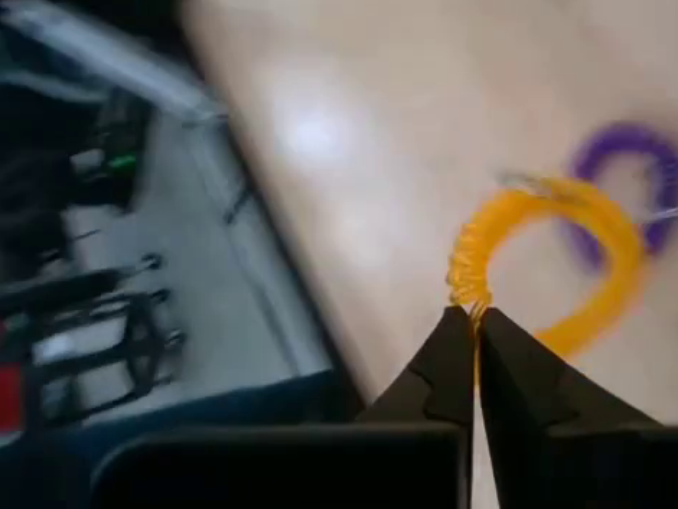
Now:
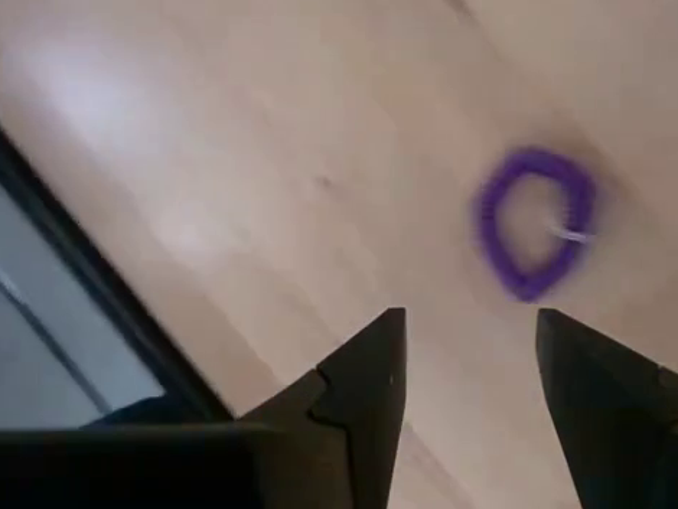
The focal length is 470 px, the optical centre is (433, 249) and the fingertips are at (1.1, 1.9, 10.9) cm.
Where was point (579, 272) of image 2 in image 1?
[671, 251]
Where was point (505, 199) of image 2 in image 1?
[597, 175]
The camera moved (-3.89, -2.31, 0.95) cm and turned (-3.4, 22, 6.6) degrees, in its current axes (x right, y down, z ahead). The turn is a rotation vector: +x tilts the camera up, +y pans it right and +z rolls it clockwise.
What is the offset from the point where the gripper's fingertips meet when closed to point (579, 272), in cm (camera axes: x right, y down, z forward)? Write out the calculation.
In image 1: (671, 251)
Lens distortion: small
Without the rotation = (671, 251) rotated by (3.4, -22, -6.6) degrees = (471, 209)
Shift in x = 471 - 579 = -108 px
Pixels from centre = 471 - 433 = 38 px
Depth = (focal length × move right - pixels from centre × move ahead) / shift = (470 × (-3.89) - 38 × 0.95) / (-108) = (-1828.3 - 36.1) / (-108) = -1864.4 / (-108) = 17.3 cm
Right of the camera = (x - centre x) × depth / focal length = (579 - 433) × 17.3 / 470 = 5.4 cm
Down from the camera = (y - centre y) × depth / focal length = (272 - 249) × 17.3 / 470 = 0.8 cm
Offset = (right, down, depth) - fingertips = (5.4, 0.8, 17.3) - (1.1, 1.9, 10.9) = (4.3, -1.1, 6.4) cm
Is that point where the fingertips would close? no
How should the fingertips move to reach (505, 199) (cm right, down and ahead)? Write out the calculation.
In image 1: (597, 175)
Lens distortion: small
Without the rotation = (597, 175) rotated by (3.4, -22, -6.6) degrees = (401, 143)
Shift in x = 401 - 505 = -104 px
Pixels from centre = 401 - 433 = -32 px
Depth = (focal length × move right - pixels from centre × move ahead) / shift = (470 × (-3.89) - (-32) × 0.95) / (-104) = (-1828.3 - (-30.4)) / (-104) = -1797.9 / (-104) = 17.3 cm
Right of the camera = (x - centre x) × depth / focal length = (505 - 433) × 17.3 / 470 = 2.7 cm
Down from the camera = (y - centre y) × depth / focal length = (199 - 249) × 17.3 / 470 = -1.8 cm
Offset = (right, down, depth) - fingertips = (2.7, -1.8, 17.3) - (1.1, 1.9, 10.9) = (1.6, -3.7, 6.4) cm
Is that point where the fingertips would close? no
